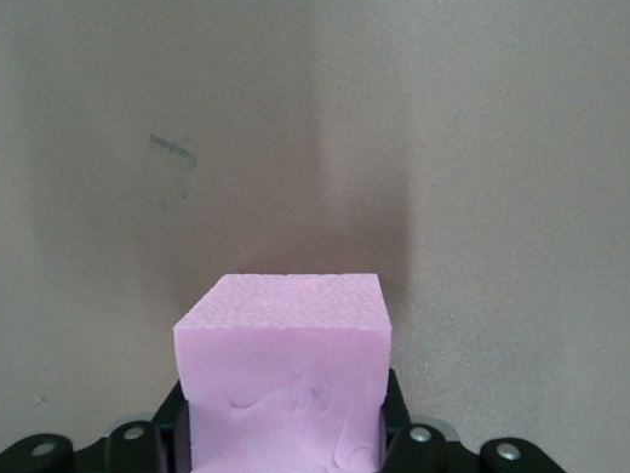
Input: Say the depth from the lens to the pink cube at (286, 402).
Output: 12.8 cm.
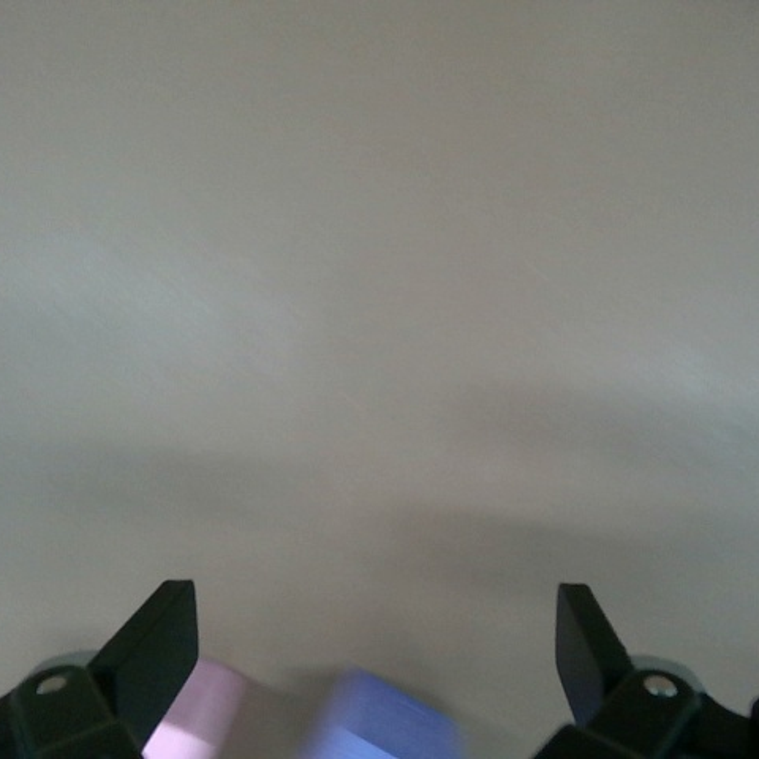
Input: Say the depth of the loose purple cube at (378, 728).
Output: 28.3 cm.
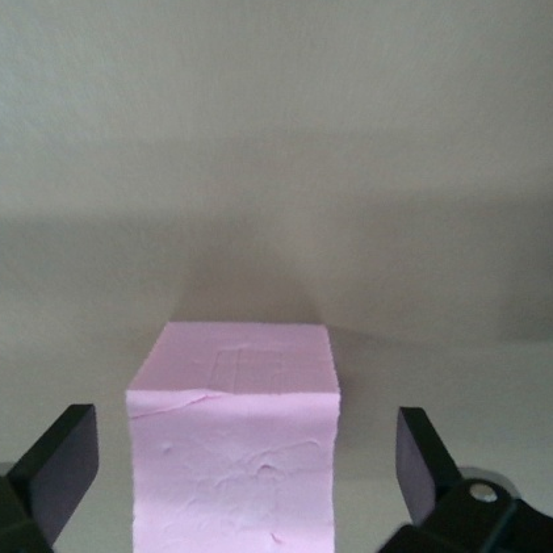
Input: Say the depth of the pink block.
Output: 14.5 cm.
